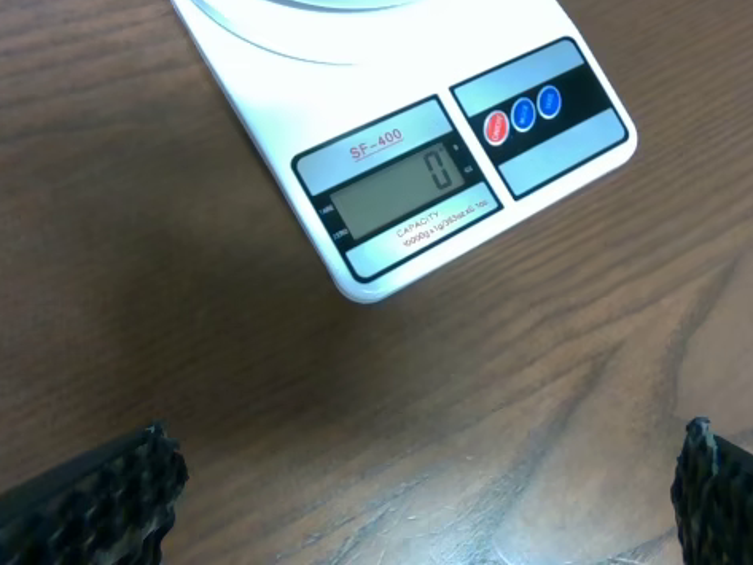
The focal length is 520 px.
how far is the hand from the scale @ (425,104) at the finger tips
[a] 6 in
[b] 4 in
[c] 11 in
[a] 6 in
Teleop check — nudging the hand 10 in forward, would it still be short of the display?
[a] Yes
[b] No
[b] No
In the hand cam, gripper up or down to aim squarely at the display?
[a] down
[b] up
[b] up
